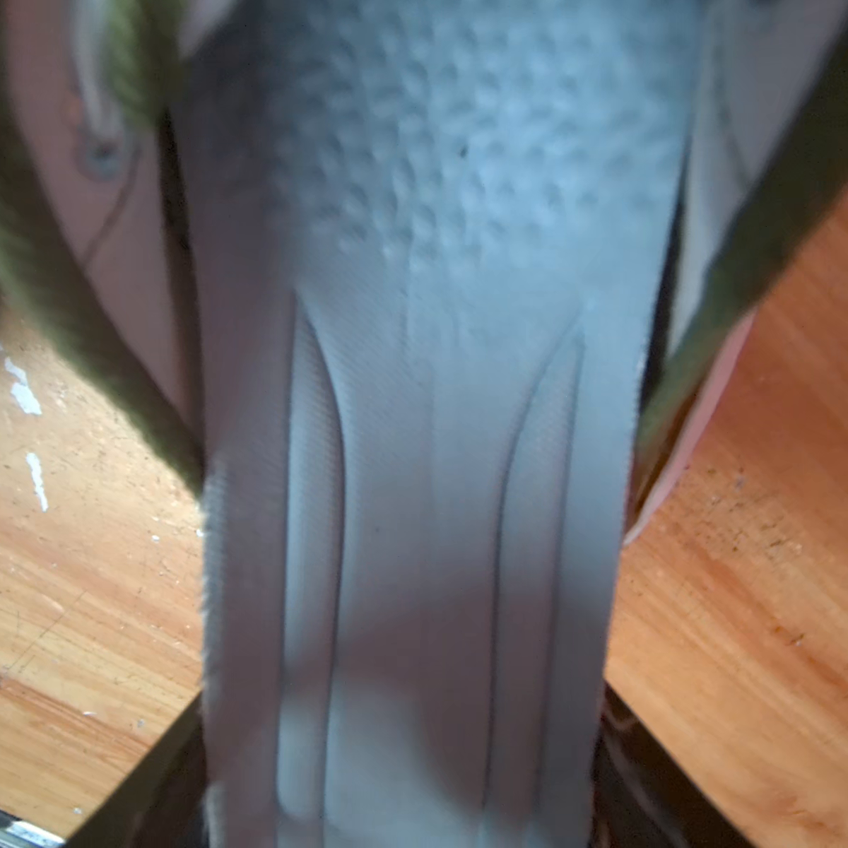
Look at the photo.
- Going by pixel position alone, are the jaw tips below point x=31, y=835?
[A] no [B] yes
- [A]
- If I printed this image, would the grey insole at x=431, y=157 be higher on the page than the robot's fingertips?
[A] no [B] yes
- [B]
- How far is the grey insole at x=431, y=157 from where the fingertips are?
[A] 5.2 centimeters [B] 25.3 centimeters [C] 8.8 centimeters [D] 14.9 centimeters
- [C]
